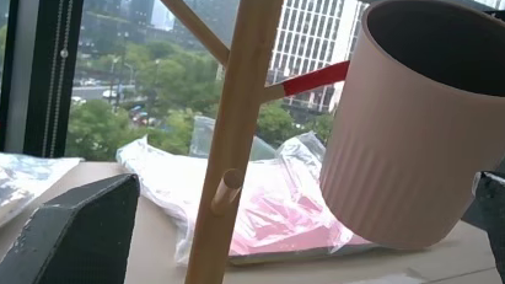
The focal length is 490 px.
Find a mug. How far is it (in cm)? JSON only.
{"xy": [399, 151], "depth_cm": 21.0}
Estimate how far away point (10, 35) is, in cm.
81.9
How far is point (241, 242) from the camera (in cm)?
47.8
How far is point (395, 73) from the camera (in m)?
0.196
